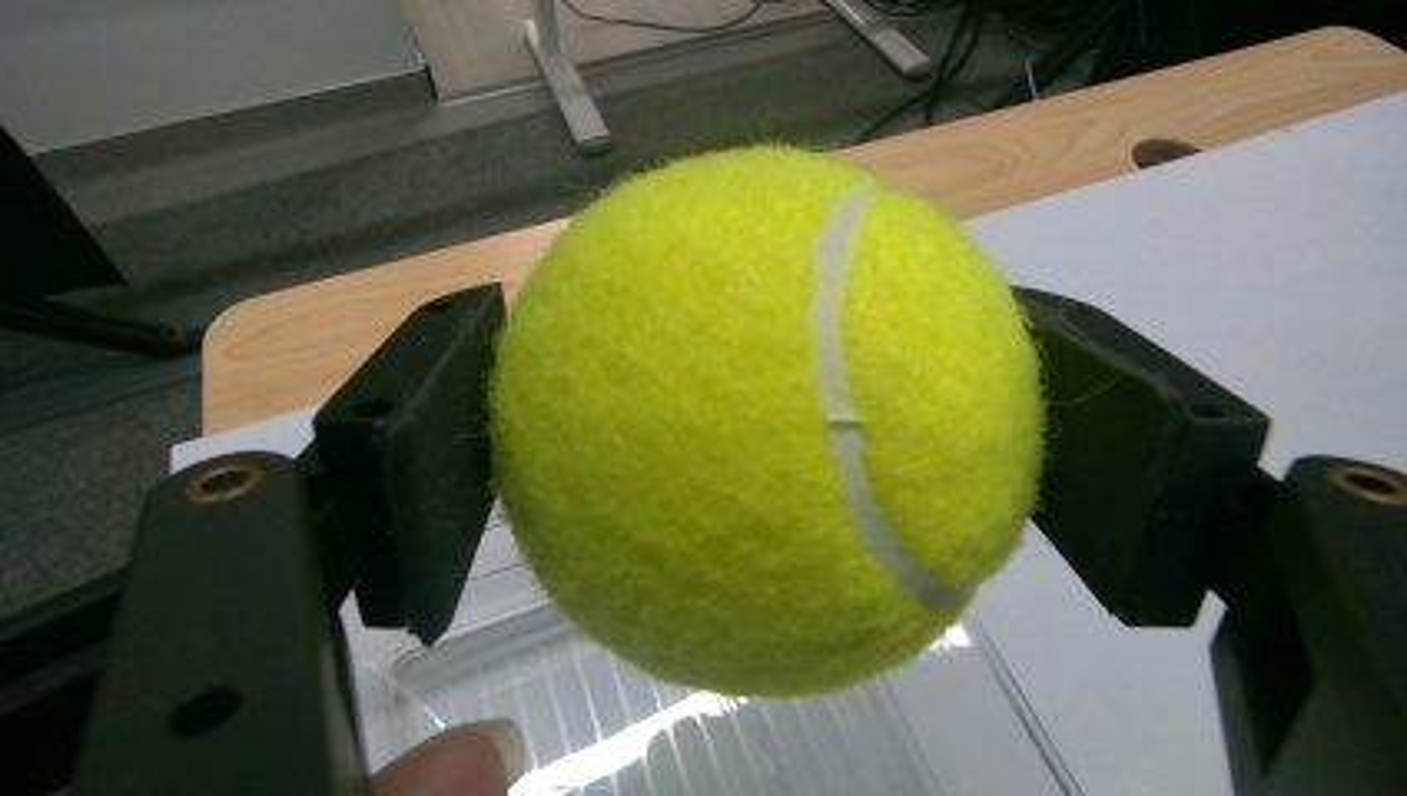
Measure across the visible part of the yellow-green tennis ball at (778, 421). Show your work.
True size ≈ 6.8 cm
Edges: (492, 421), (1040, 421)
Apparent size = 1040 - 492 = 548 px
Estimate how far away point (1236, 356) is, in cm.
32.0
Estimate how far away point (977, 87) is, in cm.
170.5
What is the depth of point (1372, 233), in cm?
37.2
